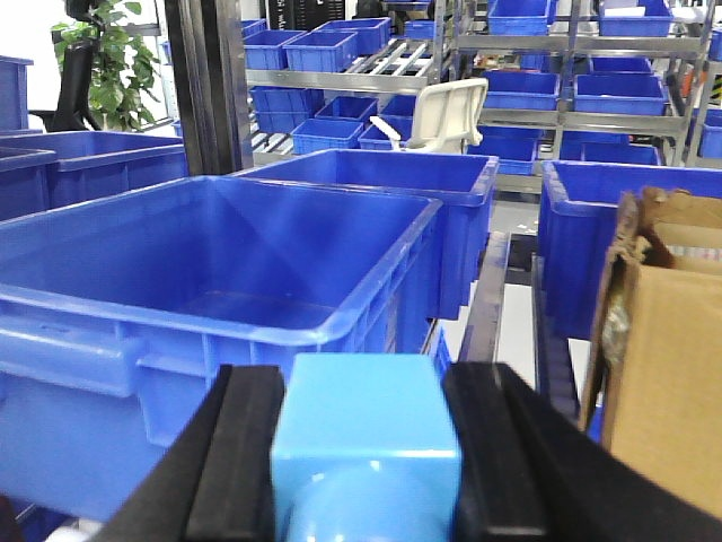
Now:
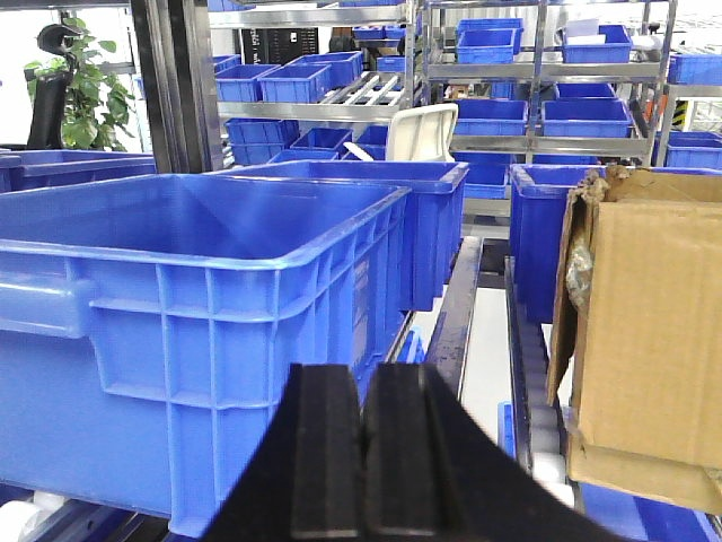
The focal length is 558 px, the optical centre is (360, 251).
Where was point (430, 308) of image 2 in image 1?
[456, 317]
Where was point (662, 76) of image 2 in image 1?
[703, 50]
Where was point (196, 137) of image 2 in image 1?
[226, 127]
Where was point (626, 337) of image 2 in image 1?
[660, 399]
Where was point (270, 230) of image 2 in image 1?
[299, 236]
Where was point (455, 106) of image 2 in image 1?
[485, 81]
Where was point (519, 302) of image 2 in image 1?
[546, 314]
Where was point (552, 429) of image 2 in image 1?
hidden
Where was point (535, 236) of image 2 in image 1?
[566, 252]
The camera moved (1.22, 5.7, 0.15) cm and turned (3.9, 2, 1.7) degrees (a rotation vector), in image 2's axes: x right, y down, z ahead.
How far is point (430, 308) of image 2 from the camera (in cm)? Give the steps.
Same point in image 1: (456, 317)
Lens distortion: small
Corrected for the turn = (456, 317) rotated by (-3.9, -2, -1.7) degrees = (439, 353)
Parallax in y = 353 - 308 = 45 px
Pixels from centre = 353 - 251 = 102 px
Depth = (focal length * move down - pixels from centre * move ahead) / parallax = (558 * 5.7 - 102 * 0.15) / 45 = (3180.6 - 15.3) / 45 = 3165.3 / 45 = 70.3 cm
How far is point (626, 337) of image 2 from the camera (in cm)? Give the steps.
Same point in image 1: (660, 399)
Lens distortion: small
Corrected for the turn = (660, 399) rotated by (-3.9, -2, -1.7) degrees = (646, 429)
Parallax in y = 429 - 337 = 92 px
Pixels from centre = 429 - 251 = 178 px
Depth = (focal length * move down - pixels from centre * move ahead) / parallax = (558 * 5.7 - 178 * 0.15) / 92 = (3180.6 - 26.7) / 92 = 3153.9 / 92 = 34.3 cm
